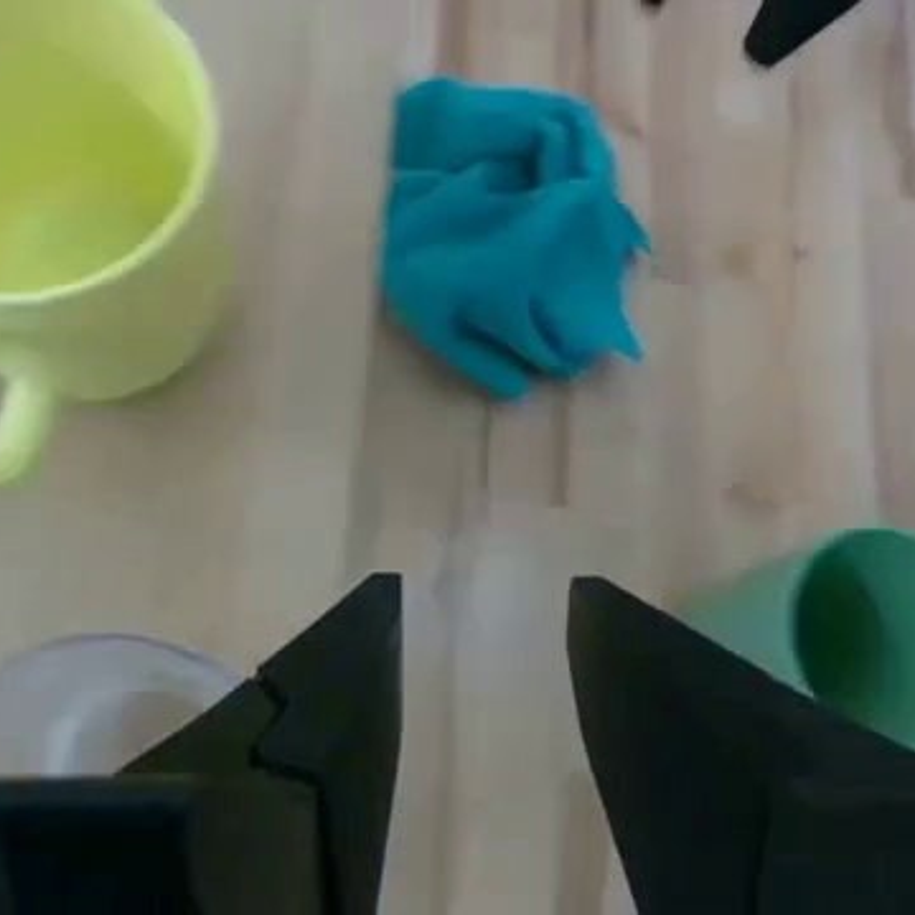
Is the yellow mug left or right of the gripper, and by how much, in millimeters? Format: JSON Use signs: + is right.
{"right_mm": -116}
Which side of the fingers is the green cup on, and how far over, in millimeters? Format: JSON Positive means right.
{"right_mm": 190}
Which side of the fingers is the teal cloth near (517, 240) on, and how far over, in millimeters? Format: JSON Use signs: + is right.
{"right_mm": 38}
